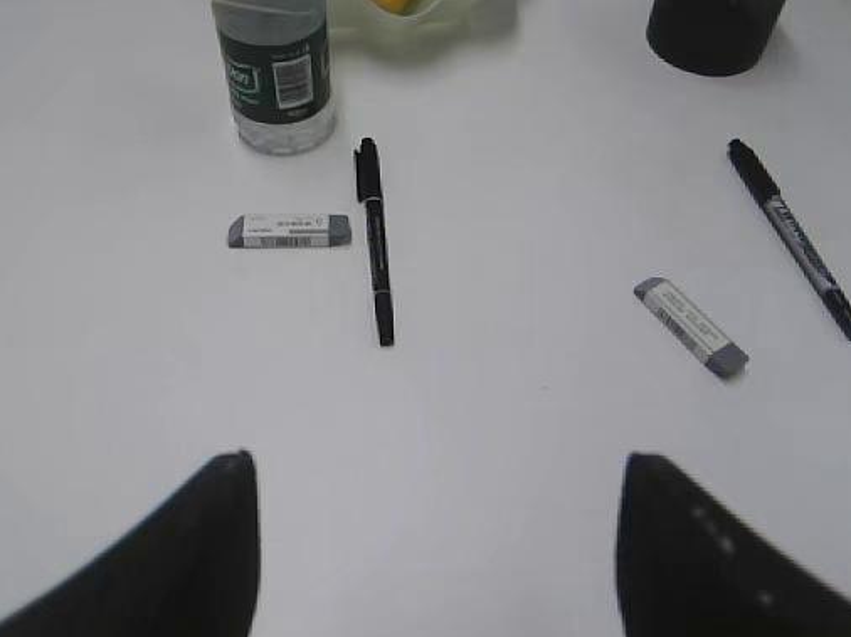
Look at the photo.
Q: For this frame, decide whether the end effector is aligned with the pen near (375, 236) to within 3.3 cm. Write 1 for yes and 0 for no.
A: 0
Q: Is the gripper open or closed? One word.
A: Open
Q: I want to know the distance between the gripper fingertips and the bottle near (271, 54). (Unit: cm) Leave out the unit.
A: 35.4
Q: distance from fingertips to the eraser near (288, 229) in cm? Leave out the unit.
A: 33.6
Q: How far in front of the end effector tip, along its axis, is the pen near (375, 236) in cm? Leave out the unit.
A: 32.2
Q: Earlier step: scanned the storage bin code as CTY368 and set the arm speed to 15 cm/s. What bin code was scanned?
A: The scanned bin code was CTY368.
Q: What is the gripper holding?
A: Nothing
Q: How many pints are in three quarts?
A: Six pints
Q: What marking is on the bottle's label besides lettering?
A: A black-and-white barcode
